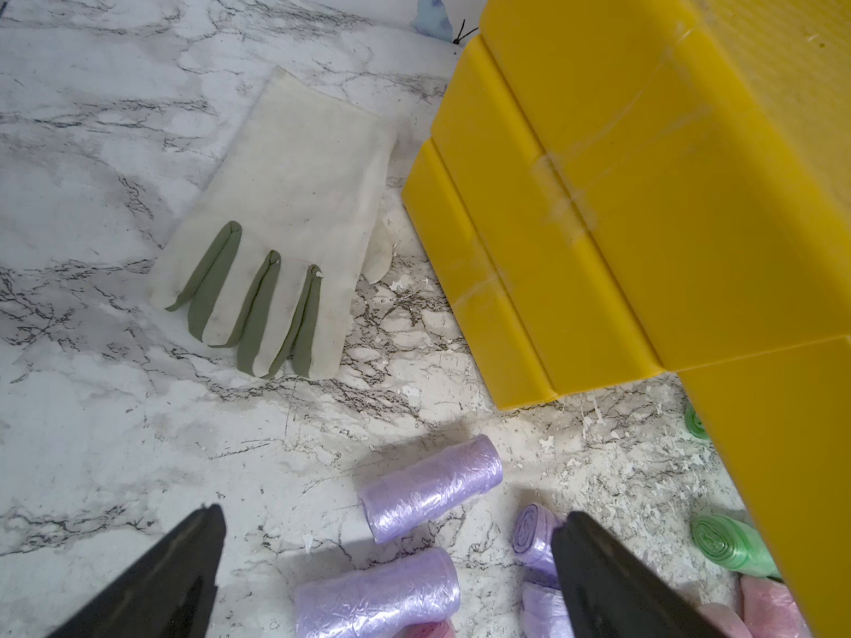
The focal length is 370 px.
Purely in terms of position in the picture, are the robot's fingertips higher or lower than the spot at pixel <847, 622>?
higher
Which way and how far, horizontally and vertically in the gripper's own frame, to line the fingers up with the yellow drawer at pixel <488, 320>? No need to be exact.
right 8 cm / down 4 cm
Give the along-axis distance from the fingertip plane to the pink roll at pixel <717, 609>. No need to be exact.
10 cm
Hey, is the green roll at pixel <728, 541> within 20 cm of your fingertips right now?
no
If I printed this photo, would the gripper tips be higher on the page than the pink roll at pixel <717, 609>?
yes
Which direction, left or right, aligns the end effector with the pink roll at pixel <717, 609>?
right
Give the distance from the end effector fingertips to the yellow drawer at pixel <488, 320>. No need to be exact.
20 cm
